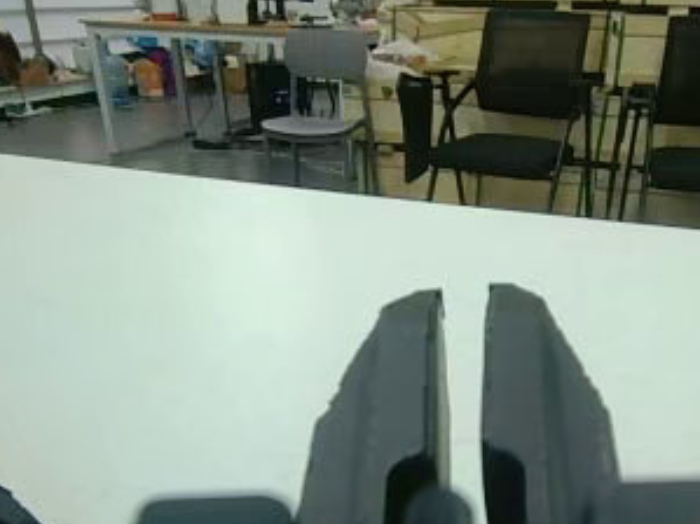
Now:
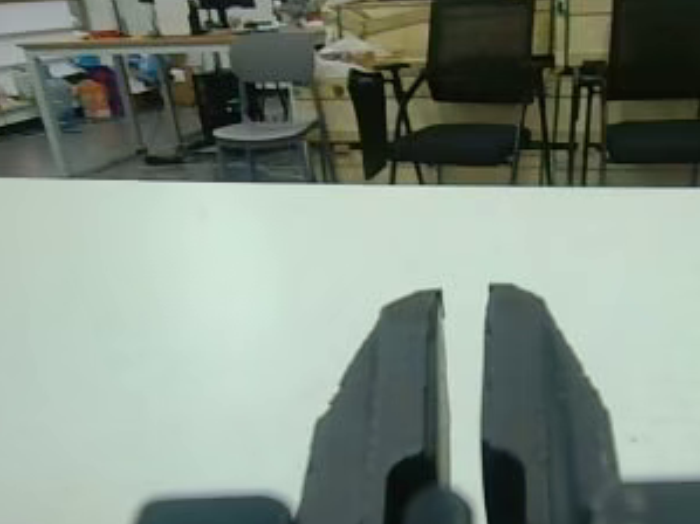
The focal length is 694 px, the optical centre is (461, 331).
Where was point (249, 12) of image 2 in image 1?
[306, 6]
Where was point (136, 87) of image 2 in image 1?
[191, 70]
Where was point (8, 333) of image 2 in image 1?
[47, 317]
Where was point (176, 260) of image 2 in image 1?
[214, 257]
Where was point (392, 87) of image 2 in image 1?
[440, 93]
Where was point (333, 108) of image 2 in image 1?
[380, 109]
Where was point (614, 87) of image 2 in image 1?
[662, 111]
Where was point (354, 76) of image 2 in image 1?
[404, 79]
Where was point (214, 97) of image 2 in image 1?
[264, 86]
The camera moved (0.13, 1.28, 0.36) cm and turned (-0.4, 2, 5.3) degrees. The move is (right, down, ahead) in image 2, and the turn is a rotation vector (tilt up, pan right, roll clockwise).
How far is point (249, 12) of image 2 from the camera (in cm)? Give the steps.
Same point in image 1: (306, 6)
Lens distortion: small
Corrected for the turn = (306, 6) rotated by (0.4, -2, -5.3) degrees = (250, 14)
Disparity in y = 14 − 12 = 2 px, too small to triangulate
Estimated depth ≈ 397.1 cm
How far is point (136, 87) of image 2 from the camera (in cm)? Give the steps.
Same point in image 1: (191, 70)
Lens distortion: small
Corrected for the turn = (191, 70) rotated by (0.4, -2, -5.3) degrees = (138, 88)
Disparity in x = 138 − 136 = 2 px, too small to triangulate
Estimated depth ≈ 472.2 cm
